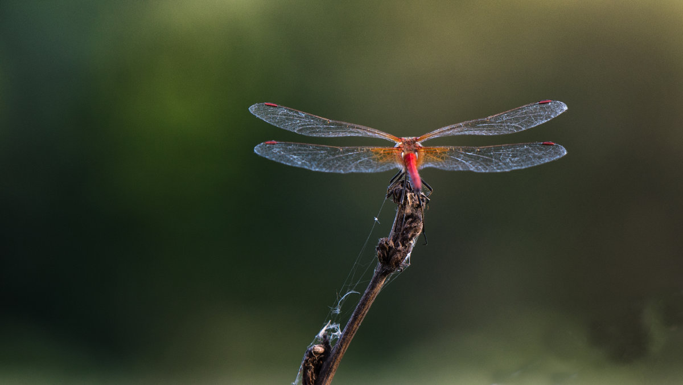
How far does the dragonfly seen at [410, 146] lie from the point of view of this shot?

roughly 10.7 centimetres

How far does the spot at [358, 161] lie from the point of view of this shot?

roughly 10.7 centimetres

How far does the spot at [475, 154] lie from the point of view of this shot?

roughly 11.0 centimetres

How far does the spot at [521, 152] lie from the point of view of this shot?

roughly 11.0 centimetres

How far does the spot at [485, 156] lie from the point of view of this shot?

roughly 11.0 centimetres

